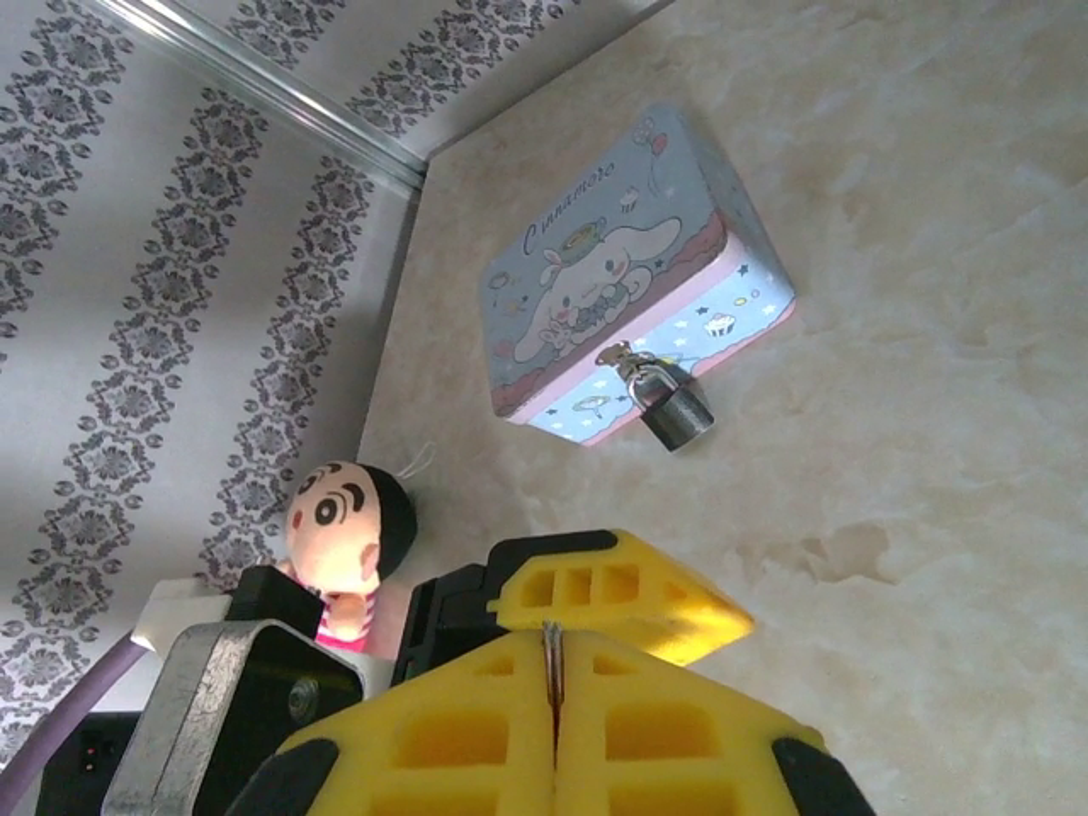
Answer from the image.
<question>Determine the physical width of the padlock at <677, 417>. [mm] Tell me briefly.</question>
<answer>In reality, the padlock at <677, 417> is 31 millimeters wide.</answer>
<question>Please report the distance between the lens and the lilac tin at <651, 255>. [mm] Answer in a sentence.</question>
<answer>The z-distance from the camera to the lilac tin at <651, 255> is 349 millimeters.</answer>
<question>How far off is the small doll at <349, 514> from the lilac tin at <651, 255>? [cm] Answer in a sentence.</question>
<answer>Measured point to point, the lilac tin at <651, 255> and the small doll at <349, 514> are 30.7 centimeters apart.</answer>
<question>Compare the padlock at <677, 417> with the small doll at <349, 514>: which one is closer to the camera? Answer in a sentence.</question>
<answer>Looking at the padlock at <677, 417> and the small doll at <349, 514>, the camera sits closer to the padlock.</answer>
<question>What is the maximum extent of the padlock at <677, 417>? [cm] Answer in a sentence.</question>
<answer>The maximum extent of the padlock at <677, 417> is roughly 5.0 centimeters.</answer>
